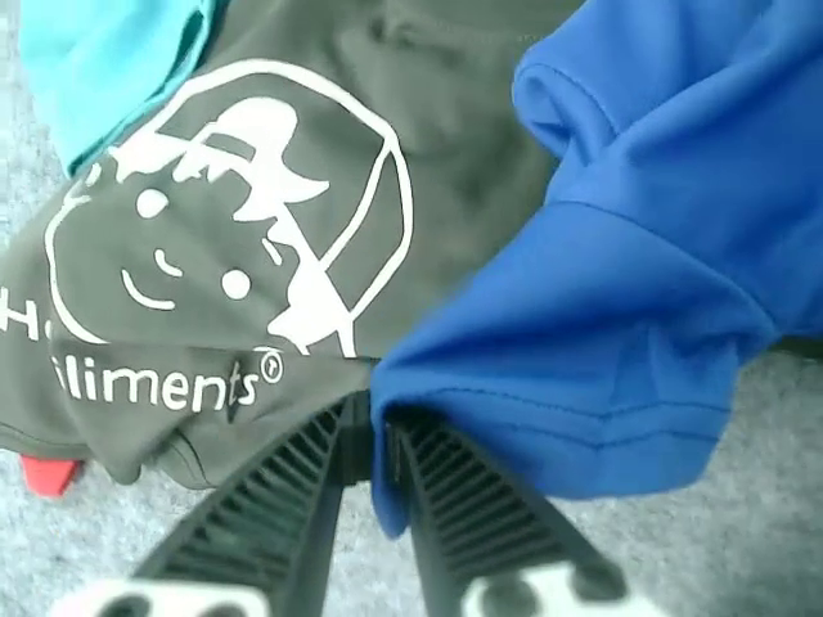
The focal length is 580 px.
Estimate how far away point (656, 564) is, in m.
0.19
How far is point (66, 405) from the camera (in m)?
0.22
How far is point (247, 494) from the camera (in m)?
0.10
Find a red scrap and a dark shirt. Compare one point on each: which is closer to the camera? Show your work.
Red scrap: at (52, 473), depth: about 27.0 cm
Dark shirt: at (259, 194), depth: about 19.5 cm
Compare the depths: 19.5 < 27.0
Closer: dark shirt
